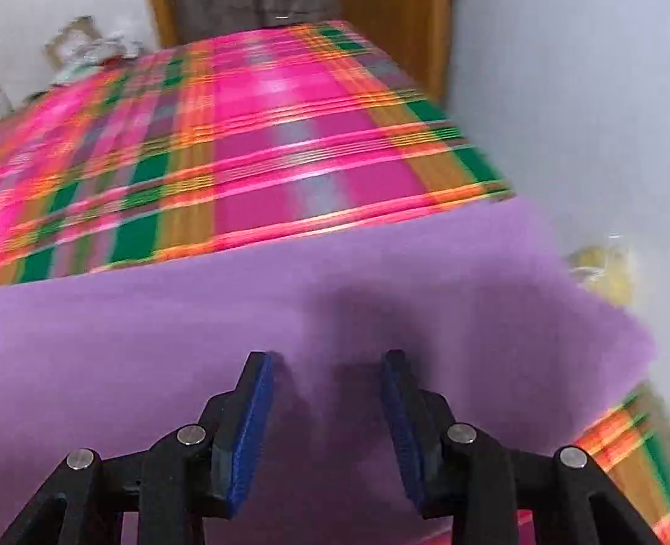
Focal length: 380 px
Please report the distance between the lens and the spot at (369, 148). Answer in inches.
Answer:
9.2 in
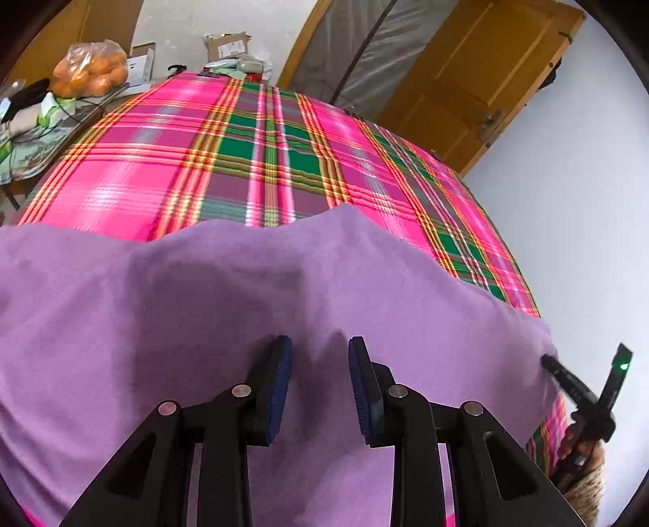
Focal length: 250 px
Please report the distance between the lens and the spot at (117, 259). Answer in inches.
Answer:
4.0 in
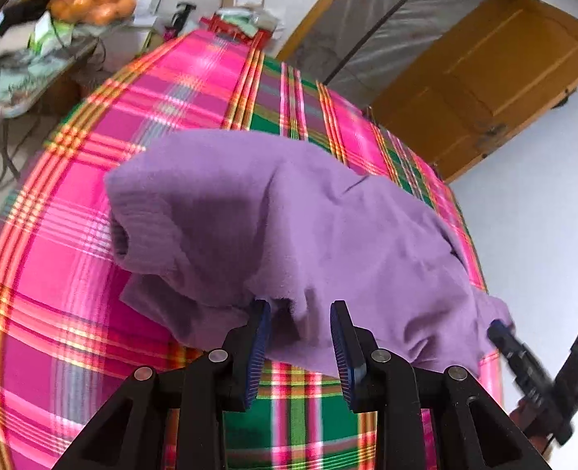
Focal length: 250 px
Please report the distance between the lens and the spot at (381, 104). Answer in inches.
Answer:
62.8 in
